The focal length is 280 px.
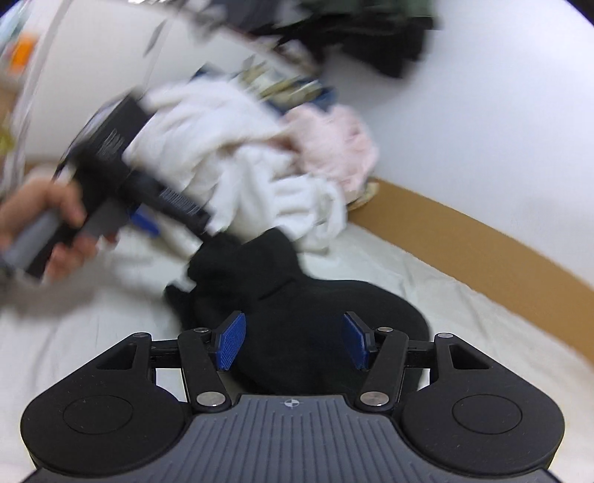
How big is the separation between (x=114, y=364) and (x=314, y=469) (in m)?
0.071

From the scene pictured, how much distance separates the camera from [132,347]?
0.078m

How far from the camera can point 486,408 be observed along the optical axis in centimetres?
4.6

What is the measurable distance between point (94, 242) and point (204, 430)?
236 millimetres

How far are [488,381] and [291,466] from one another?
0.175 ft

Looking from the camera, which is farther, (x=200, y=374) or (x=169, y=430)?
(x=200, y=374)

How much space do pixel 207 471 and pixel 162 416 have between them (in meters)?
0.018

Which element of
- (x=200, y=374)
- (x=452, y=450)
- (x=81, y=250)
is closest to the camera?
(x=452, y=450)

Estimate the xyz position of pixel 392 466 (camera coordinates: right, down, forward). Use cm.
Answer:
(1.6, 3.8, 3.7)

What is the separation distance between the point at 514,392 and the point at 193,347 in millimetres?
94

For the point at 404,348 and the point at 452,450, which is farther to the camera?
the point at 404,348

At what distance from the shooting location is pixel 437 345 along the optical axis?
8.1 cm

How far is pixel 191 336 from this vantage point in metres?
0.089

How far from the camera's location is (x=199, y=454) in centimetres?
3.9

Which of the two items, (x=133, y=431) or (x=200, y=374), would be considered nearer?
(x=133, y=431)

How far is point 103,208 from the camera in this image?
198 millimetres

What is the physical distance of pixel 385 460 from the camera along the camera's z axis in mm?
38

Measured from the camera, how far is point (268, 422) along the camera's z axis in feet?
0.162

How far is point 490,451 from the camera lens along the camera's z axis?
0.034 meters

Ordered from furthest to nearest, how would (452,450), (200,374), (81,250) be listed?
(81,250) → (200,374) → (452,450)

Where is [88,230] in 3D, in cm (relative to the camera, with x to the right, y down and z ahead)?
(-18.9, -1.9, 19.6)

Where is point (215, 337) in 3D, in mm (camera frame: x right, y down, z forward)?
(-31, 32, 96)

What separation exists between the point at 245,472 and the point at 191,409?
0.080 feet
